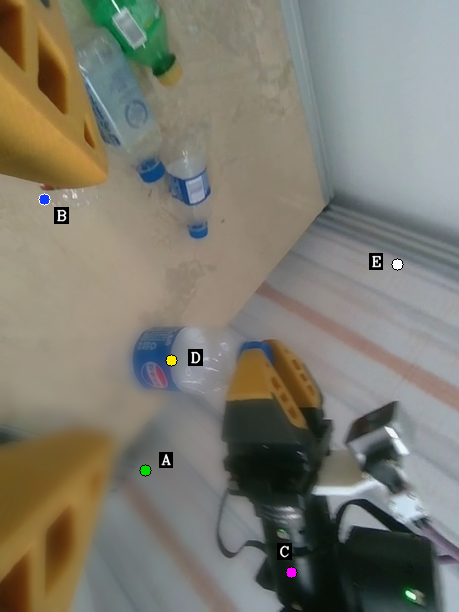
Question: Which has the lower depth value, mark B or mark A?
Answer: mark B

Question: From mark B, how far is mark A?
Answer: ~0.597 m

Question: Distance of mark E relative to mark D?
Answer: ~0.668 m

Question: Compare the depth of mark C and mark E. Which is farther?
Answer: mark E

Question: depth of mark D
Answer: ~0.300 m

